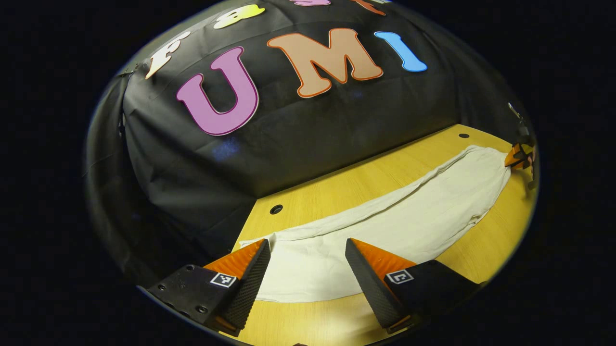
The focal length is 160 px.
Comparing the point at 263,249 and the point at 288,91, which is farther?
the point at 288,91

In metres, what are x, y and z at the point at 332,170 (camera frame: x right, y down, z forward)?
(0.094, -0.025, 0.578)

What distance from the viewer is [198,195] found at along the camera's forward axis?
530 mm

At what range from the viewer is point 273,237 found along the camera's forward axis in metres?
0.37

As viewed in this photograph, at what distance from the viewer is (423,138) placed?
0.51 m

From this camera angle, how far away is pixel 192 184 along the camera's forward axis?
506 millimetres

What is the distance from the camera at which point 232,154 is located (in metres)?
0.50

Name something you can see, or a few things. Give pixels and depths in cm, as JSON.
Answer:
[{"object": "yellow wooden table", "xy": [327, 192], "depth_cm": 49.8}]

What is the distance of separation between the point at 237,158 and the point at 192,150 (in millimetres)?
191

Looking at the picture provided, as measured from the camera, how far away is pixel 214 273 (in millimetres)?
61

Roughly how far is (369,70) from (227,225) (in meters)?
0.91

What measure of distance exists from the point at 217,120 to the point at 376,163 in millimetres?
579

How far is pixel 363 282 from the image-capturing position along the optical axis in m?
0.08

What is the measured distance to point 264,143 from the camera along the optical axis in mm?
487

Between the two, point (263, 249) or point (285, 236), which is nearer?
point (263, 249)

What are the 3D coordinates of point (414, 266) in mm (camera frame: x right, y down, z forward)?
(68, 65, 63)

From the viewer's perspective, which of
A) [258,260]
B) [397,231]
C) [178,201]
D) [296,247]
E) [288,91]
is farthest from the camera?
[178,201]

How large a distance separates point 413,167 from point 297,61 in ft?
1.67
